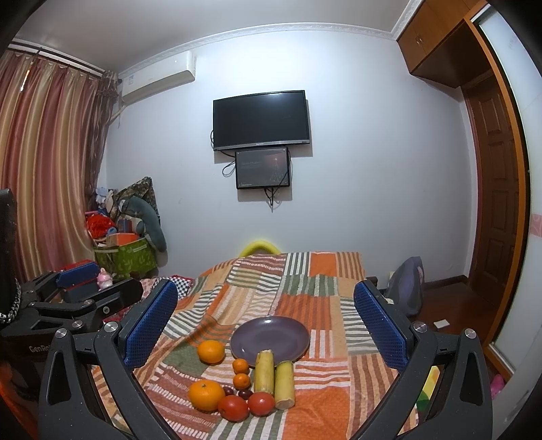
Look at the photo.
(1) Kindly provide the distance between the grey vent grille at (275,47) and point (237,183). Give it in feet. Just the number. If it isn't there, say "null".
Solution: null
(2) what depth is point (98,124) at
Give it in feet. Just the number.
Solution: 4.7
